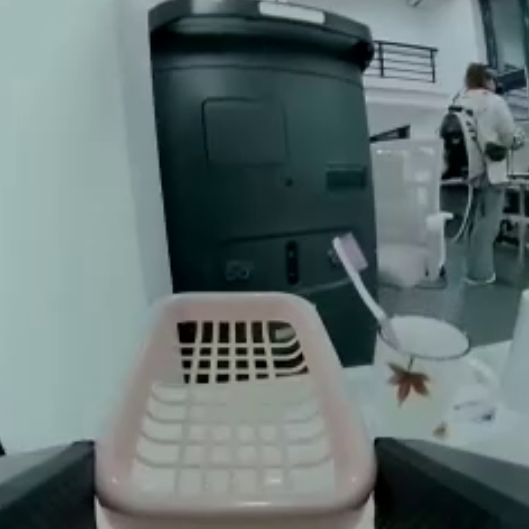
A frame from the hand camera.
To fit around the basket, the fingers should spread 2.7 inches.
